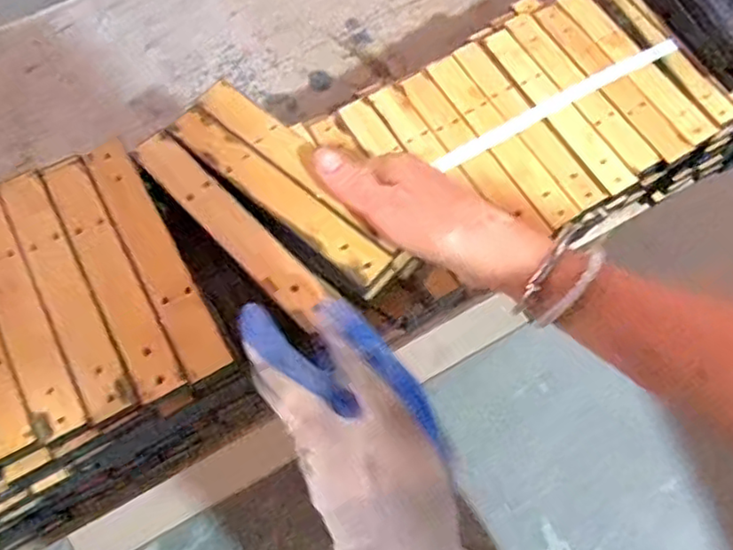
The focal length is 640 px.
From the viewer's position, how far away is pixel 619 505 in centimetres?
132.4

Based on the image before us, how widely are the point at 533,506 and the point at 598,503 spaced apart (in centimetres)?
13.4

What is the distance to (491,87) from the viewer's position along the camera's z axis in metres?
0.545

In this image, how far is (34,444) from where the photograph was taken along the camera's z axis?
363mm

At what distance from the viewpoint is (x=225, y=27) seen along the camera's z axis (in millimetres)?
780

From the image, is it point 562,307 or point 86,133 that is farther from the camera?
point 86,133

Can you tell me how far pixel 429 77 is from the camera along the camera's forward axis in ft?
1.807

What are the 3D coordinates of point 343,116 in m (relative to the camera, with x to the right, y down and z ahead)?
(-0.019, -0.133, 0.535)

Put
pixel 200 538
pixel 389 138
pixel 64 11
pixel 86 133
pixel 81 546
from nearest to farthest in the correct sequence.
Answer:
pixel 389 138 → pixel 86 133 → pixel 64 11 → pixel 81 546 → pixel 200 538

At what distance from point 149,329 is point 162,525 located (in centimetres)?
106.8

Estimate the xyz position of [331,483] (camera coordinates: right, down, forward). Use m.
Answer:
(-0.018, 0.106, 0.324)

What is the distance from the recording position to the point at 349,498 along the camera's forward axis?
31.9cm

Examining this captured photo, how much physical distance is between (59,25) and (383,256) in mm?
638

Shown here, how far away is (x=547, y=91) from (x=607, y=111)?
0.052 meters

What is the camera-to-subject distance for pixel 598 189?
0.506 meters

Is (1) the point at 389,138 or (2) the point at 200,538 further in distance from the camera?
(2) the point at 200,538

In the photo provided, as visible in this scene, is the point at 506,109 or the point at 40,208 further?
the point at 506,109

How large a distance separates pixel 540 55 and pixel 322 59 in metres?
0.289

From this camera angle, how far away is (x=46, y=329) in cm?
38.8

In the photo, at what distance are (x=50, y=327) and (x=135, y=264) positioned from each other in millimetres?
62

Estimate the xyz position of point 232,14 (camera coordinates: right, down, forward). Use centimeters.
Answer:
(-16.5, -32.3, 79.0)

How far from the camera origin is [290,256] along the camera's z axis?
1.336 ft

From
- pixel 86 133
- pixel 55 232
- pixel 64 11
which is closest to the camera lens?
pixel 55 232
